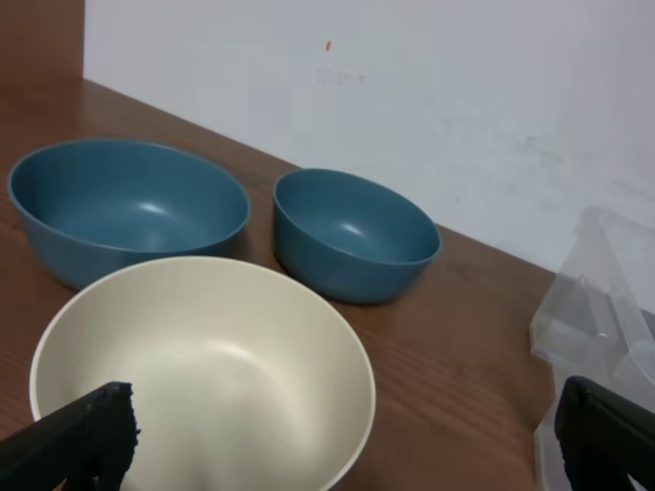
i need the depth for point (516, 254)
(in centimetres) Answer in JSON.

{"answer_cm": 61.2}

Compute the depth of point (126, 257) in camera coordinates. (in centimetres) Answer in JSON.

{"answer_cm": 27.9}

distance camera point (622, 124)
(in centimetres) Answer in JSON.

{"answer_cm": 50.8}

